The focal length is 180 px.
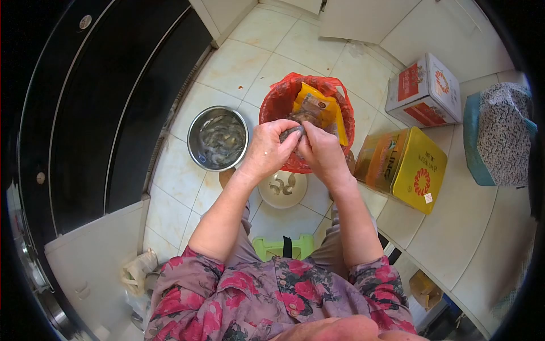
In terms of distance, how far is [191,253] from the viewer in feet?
0.92

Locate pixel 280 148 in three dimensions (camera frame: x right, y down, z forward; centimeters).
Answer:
(0.9, -4.5, 27.7)

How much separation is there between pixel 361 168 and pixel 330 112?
13.51 inches

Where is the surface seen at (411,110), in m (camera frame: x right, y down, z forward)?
(0.615, -0.298, 0.563)

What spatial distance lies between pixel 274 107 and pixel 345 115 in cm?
21.8

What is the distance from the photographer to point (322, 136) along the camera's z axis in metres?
0.28

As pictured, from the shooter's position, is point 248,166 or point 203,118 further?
point 203,118

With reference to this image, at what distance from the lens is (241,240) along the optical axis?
40.6cm

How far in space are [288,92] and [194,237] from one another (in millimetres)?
465

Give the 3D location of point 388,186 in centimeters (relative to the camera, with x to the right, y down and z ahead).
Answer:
(35.2, 2.7, 46.3)

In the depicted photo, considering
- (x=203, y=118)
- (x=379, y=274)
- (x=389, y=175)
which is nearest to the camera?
(x=379, y=274)

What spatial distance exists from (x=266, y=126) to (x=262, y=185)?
0.55 m

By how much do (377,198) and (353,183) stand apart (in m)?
0.65

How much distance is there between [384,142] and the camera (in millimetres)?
560

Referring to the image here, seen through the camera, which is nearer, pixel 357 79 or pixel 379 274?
pixel 379 274

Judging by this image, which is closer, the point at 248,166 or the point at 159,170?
the point at 248,166

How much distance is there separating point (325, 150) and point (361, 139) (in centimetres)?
61.4

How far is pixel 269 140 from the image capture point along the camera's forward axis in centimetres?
26.5

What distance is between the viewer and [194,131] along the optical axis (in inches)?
29.60

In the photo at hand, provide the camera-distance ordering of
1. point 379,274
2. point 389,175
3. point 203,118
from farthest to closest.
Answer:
point 203,118 → point 389,175 → point 379,274

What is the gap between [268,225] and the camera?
80.1 centimetres

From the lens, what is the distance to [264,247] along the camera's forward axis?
2.449ft

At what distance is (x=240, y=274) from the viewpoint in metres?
0.28
